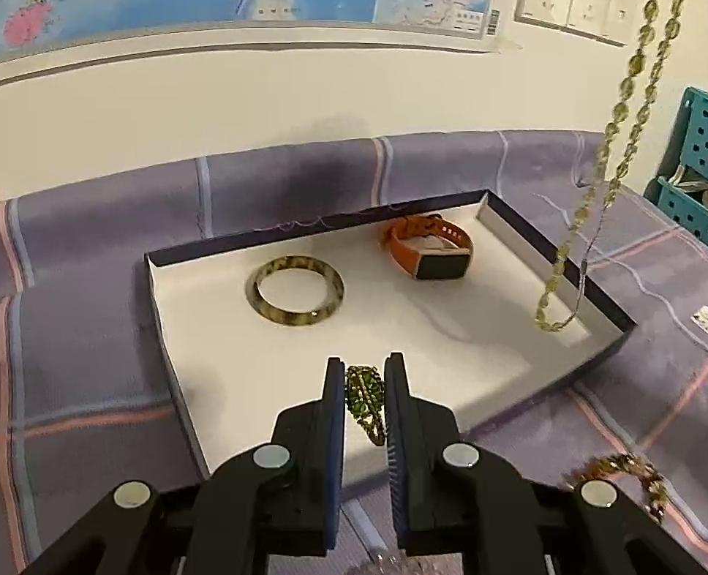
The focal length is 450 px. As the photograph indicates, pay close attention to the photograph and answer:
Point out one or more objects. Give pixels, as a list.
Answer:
- mottled bangle (298, 290)
- chain (624, 110)
- green bead necklace (368, 409)
- brown bead bracelet (627, 474)
- orange watch (428, 246)

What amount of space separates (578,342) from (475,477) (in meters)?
0.277

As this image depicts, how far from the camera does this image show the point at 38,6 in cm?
20.4

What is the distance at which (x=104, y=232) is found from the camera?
0.316 meters

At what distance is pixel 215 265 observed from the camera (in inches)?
11.84

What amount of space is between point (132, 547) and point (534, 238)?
14.40 inches

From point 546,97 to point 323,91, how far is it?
31.2 cm

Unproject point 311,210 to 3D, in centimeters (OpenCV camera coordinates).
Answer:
(-3.9, -7.0, 40.2)

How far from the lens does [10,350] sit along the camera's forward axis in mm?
224

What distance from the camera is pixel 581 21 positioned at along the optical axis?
432mm

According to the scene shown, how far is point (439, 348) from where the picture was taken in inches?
11.30

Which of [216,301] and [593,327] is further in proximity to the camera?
[593,327]

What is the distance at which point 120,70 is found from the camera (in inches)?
10.62

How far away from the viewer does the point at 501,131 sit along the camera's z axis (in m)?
0.489

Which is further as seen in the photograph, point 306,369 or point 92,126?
point 92,126

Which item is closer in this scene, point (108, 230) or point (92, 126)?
point (92, 126)

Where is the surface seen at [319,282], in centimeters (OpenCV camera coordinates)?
(-2.4, -0.3, 31.5)

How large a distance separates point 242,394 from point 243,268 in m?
0.100
